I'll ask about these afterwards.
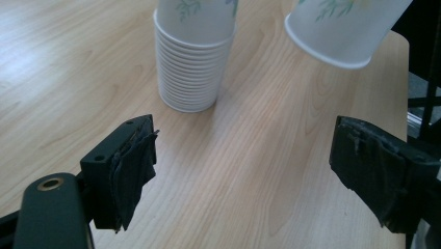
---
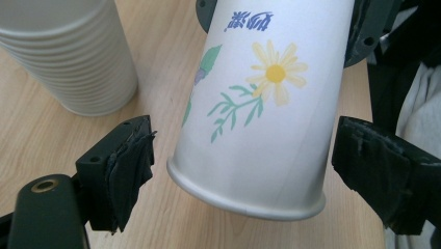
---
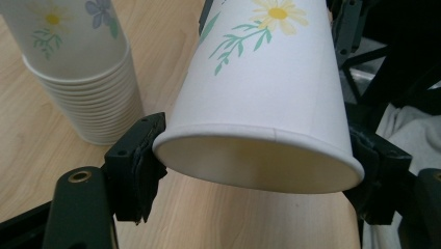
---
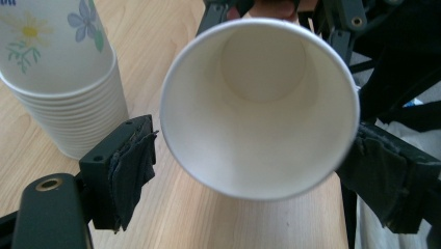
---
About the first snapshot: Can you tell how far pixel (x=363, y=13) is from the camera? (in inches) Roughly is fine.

5

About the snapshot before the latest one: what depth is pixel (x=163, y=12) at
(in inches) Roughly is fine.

15

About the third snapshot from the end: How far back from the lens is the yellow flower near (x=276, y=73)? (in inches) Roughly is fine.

3

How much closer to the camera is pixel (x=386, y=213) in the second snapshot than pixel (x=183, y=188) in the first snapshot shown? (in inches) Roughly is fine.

6

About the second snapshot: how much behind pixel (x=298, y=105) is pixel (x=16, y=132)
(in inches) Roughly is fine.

4

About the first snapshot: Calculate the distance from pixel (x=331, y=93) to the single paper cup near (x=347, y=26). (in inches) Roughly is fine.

8

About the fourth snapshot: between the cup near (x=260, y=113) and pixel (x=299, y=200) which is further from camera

pixel (x=299, y=200)

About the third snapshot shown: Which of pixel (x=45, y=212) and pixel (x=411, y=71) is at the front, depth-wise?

pixel (x=45, y=212)

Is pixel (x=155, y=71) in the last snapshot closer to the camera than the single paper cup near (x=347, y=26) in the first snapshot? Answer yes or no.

No.

